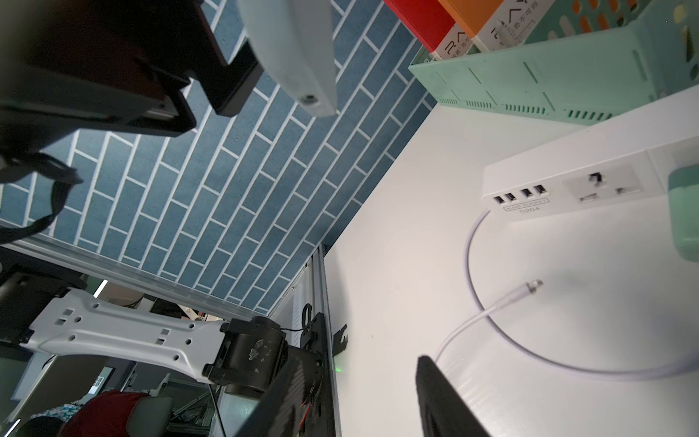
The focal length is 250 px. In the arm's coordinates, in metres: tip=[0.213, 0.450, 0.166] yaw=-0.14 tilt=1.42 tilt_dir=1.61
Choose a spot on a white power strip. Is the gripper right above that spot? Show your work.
White power strip: at (612, 162)
Where the gripper would land: (528, 433)
Error right in the picture ~ 0.126 m
Error up in the picture ~ 0.097 m
Picture right, in the arm's axes = (cos(yaw), sin(yaw)) = (cos(-0.14), sin(-0.14)) = (0.990, -0.140)
Picture up, in the arm's axes = (-sin(yaw), cos(yaw)) = (0.140, 0.990)
Move = error right * picture right + error up * picture up = 0.126 * (0.990, -0.140) + 0.097 * (0.140, 0.990) = (0.138, 0.078) m
Goal = tip + move = (0.213, 0.450) + (0.138, 0.078) = (0.351, 0.528) m
Distance to move = sqrt(0.138**2 + 0.078**2) = 0.159 m
Lined up (within 0.02 m)? 0.159 >= 0.02, so no
